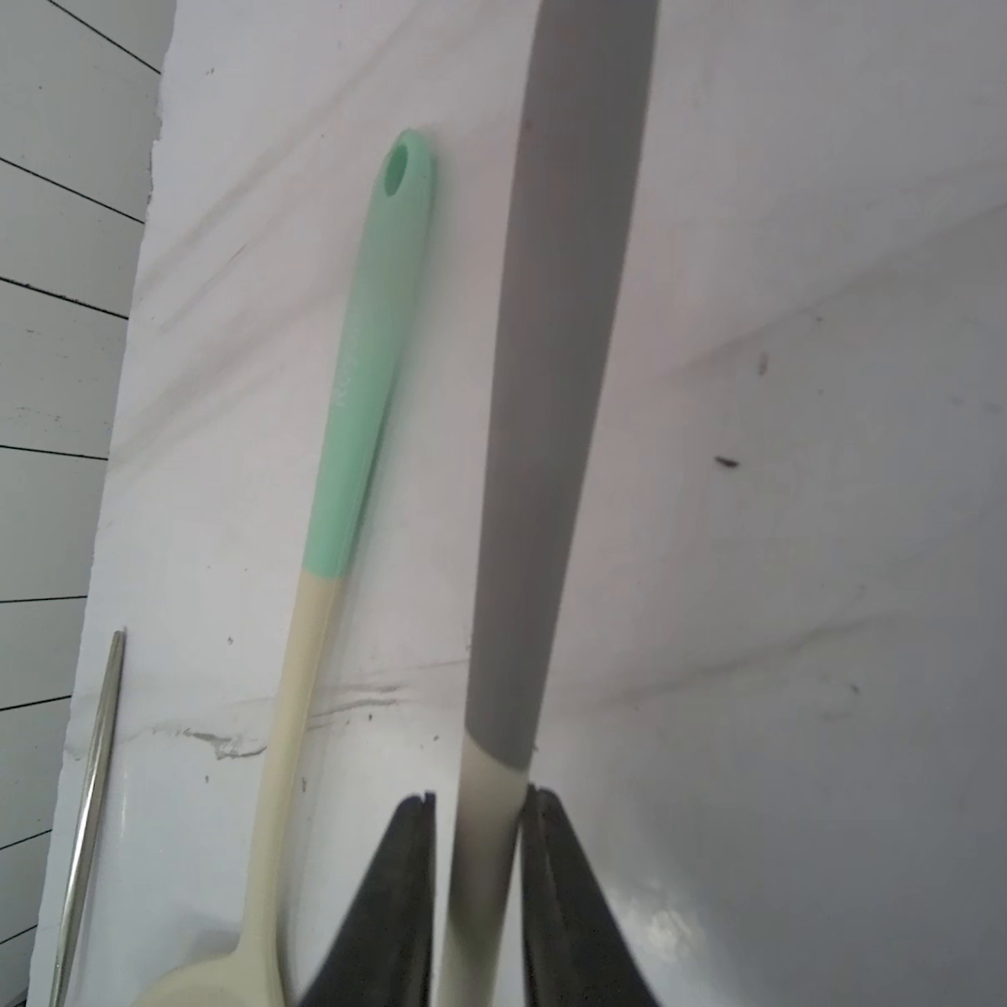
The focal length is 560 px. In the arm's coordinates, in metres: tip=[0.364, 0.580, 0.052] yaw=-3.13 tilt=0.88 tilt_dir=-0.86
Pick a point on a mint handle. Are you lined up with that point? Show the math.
Mint handle: pixel (378, 366)
Spot straight below the gripper: (476, 824)
Gap right in the picture: about -0.049 m
Gap up in the picture: about 0.095 m
Picture right, in the arm's axes = (cos(yaw), sin(yaw)) = (cos(-3.13), sin(-3.13)) = (-1.000, -0.012)
Picture up, in the arm's axes = (-sin(yaw), cos(yaw)) = (0.012, -1.000)
Move = gap right * picture right + gap up * picture up = -0.049 * (-1.000, -0.012) + 0.095 * (0.012, -1.000) = (0.050, -0.094) m
New position = tip + move = (0.364, 0.580) + (0.050, -0.094) = (0.414, 0.486) m
Length of the move = sqrt(0.050^2 + (-0.094)^2) = 0.106 m
Lined up (within 0.02 m)? 0.106 >= 0.02, so no
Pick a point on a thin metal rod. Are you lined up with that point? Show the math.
Thin metal rod: pixel (96, 785)
Spot straight below the gripper: (476, 824)
Gap right in the picture: about -0.229 m
Gap up in the picture: about -0.040 m (as if seen from straight overhead; perspective puts the point's pixel above the landing spot)
Picture right, in the arm's axes = (cos(yaw), sin(yaw)) = (cos(-3.13), sin(-3.13)) = (-1.000, -0.012)
Picture up, in the arm's axes = (-sin(yaw), cos(yaw)) = (0.012, -1.000)
Move = gap right * picture right + gap up * picture up = -0.229 * (-1.000, -0.012) + (-0.040) * (0.012, -1.000) = (0.229, 0.043) m
New position = tip + move = (0.364, 0.580) + (0.229, 0.043) = (0.593, 0.623) m
Length of the move = sqrt(0.229^2 + 0.043^2) = 0.233 m
Lined up (within 0.02 m)? 0.233 >= 0.02, so no
